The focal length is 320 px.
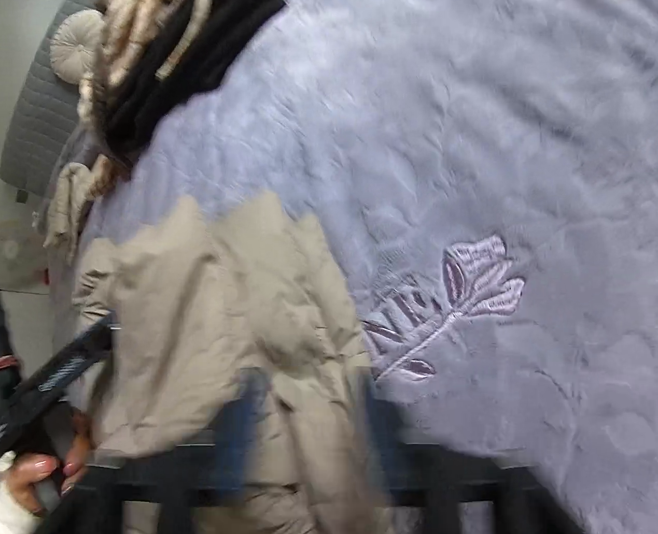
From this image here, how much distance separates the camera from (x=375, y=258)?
0.210m

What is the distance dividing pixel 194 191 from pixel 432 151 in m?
0.258

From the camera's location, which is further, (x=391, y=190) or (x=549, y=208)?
(x=391, y=190)

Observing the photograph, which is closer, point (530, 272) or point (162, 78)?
point (530, 272)

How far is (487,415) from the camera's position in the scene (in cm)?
14.7

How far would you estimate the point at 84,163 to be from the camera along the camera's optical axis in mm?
647

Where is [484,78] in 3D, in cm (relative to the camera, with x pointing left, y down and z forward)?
(-11.7, -14.3, 18.6)

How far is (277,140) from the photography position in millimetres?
285

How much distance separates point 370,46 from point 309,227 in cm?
18.4

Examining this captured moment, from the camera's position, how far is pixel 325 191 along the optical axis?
242mm

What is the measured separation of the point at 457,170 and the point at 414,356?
0.398 feet

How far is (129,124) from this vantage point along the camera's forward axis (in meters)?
0.407

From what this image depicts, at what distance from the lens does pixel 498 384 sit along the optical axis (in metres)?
0.149

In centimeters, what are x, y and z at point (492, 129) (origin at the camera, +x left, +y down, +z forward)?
(-11.1, -9.4, 17.9)

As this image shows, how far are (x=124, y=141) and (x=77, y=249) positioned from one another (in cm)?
48.5

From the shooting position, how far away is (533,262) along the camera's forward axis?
0.153m

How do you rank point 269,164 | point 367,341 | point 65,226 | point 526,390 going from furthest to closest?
point 65,226
point 269,164
point 367,341
point 526,390

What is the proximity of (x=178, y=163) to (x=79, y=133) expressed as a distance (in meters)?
1.089

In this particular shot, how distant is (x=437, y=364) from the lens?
0.561 feet

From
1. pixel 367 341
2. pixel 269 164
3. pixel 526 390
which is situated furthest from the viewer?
pixel 269 164

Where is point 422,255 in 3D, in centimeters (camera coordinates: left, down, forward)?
(-5.8, -0.8, 19.2)

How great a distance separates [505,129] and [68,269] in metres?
1.207
